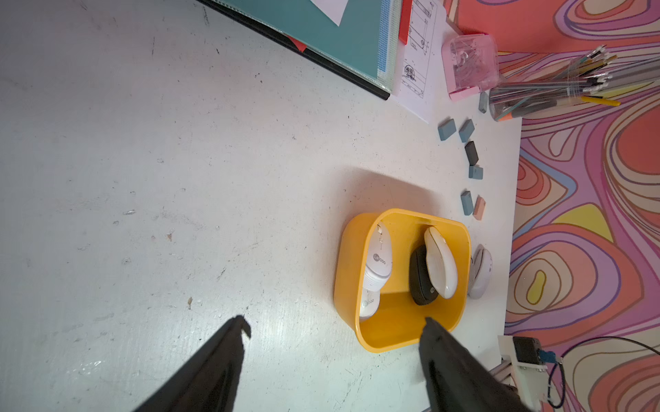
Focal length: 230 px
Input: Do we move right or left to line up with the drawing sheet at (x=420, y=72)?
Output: right
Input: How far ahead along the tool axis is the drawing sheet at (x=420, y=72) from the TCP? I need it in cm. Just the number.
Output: 38.9
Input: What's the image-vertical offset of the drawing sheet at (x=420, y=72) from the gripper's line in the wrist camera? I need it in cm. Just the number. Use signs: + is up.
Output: 9.6
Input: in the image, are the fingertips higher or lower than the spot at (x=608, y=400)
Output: higher
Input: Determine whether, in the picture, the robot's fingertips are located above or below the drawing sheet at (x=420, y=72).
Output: below
